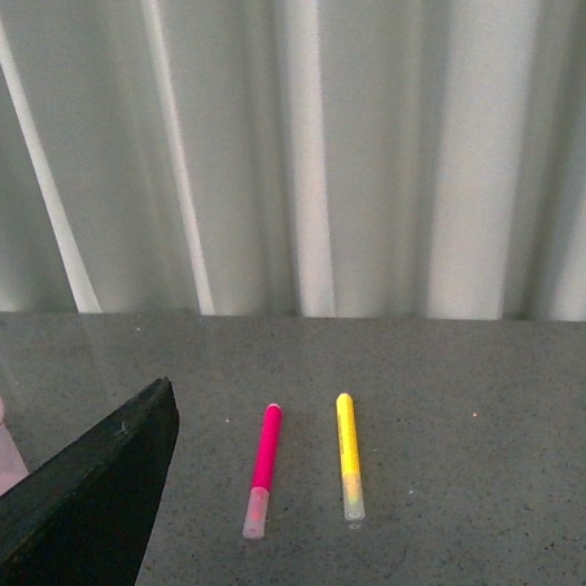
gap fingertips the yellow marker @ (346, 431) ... 38.5 cm.
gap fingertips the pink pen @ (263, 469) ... 36.2 cm.
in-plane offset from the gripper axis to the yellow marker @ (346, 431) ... 0.1 cm to the left / 28.2 cm down.
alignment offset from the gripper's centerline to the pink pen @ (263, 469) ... 7.0 cm to the left / 28.1 cm down.
